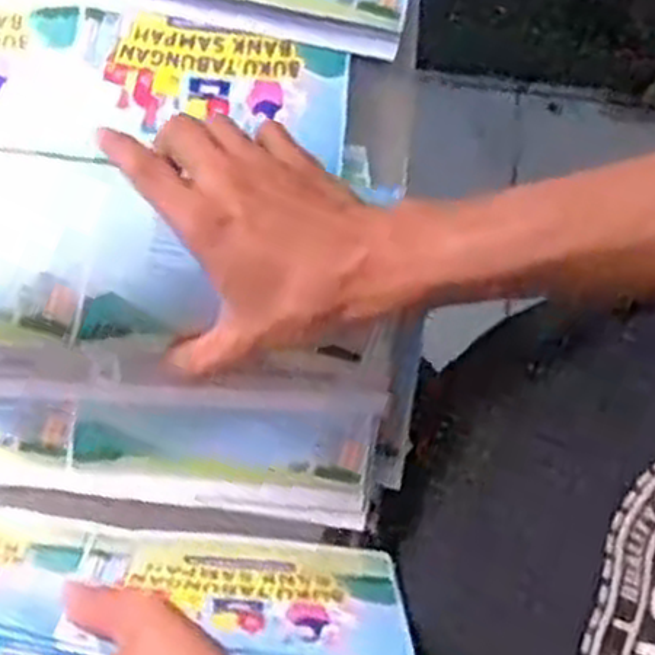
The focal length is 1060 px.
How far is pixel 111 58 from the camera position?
0.588 m

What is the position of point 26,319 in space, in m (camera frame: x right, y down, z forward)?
(-0.139, -0.004, 0.481)

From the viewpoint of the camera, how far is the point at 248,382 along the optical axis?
560 millimetres

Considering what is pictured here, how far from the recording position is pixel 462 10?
1.455 m

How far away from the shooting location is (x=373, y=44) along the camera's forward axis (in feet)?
1.958

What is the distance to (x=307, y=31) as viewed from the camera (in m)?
0.593

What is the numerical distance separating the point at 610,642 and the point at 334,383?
0.686 feet

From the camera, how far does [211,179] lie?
0.494 meters

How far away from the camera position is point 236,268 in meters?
0.488

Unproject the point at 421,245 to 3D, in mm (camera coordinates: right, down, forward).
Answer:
(40, -37, 462)

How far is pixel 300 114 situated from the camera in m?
0.592

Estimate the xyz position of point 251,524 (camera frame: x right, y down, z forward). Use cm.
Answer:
(-4.3, 10.4, 59.3)

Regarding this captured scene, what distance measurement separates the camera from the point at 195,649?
17.47 inches
